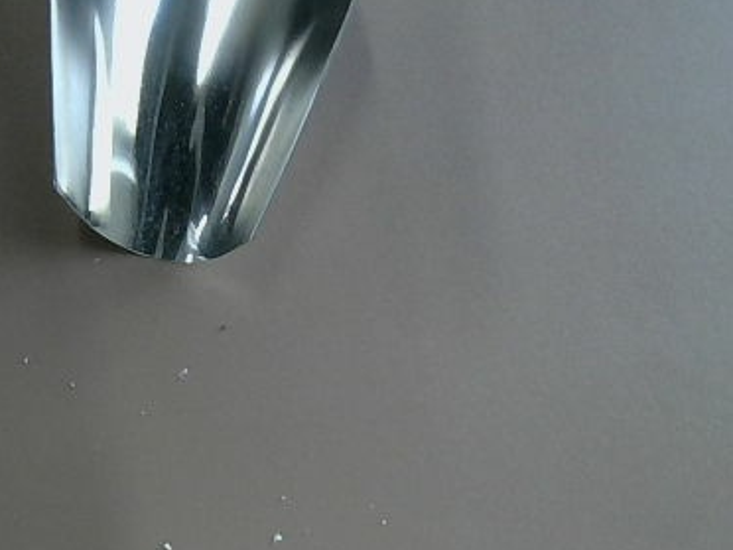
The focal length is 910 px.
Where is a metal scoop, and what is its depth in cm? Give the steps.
Position in the image: (198, 20)
Edge pixels: (54, 86), (318, 86)
Span in pixels = 318 − 54 = 264 px
Actual span ≈ 8.6 cm
Depth = focal length × actual span ÷ span in pixels = 910 × 8.6 ÷ 264 = 29.6 cm
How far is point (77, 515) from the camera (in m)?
0.33
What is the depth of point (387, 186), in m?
0.32
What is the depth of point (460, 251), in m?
0.32
